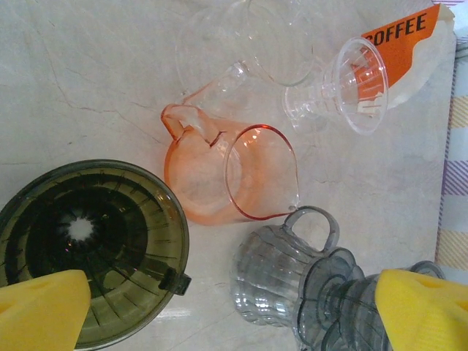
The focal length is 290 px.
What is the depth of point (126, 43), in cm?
24.4
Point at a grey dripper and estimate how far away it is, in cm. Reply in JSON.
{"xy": [285, 278], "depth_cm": 25.5}
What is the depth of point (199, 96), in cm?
21.0
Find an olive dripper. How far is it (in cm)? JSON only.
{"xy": [88, 234], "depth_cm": 22.6}
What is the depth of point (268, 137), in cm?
24.0
